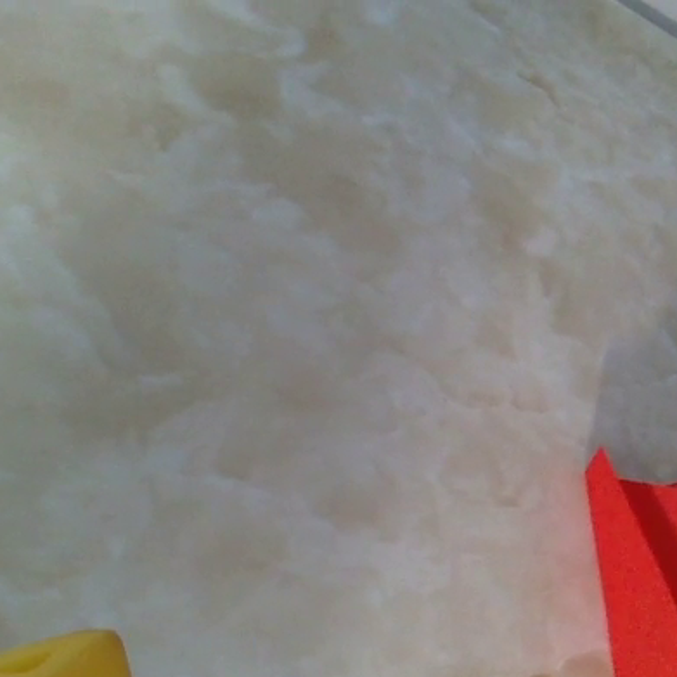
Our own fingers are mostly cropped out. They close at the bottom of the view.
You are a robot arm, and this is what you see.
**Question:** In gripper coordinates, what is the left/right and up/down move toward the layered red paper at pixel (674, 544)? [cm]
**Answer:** It's 9.9 centimeters right and 8.2 centimeters down.

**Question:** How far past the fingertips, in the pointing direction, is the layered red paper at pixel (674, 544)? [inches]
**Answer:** 5.6 inches more.

